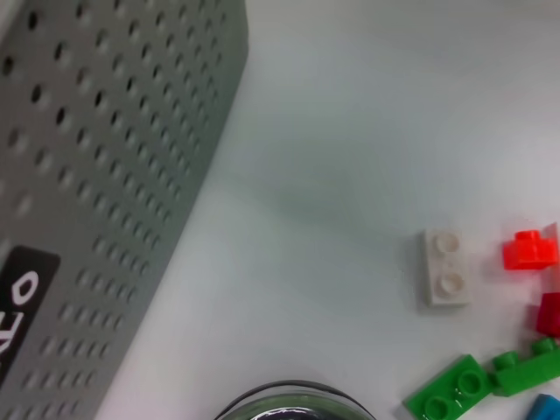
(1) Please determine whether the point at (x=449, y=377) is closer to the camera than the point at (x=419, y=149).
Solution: Yep.
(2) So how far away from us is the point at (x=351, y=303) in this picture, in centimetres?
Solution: 21.9 centimetres.
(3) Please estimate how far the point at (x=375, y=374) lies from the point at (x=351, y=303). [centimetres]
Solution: 2.9 centimetres.
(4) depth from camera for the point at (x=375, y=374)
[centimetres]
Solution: 21.2 centimetres.
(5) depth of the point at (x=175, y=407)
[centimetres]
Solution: 21.4 centimetres.
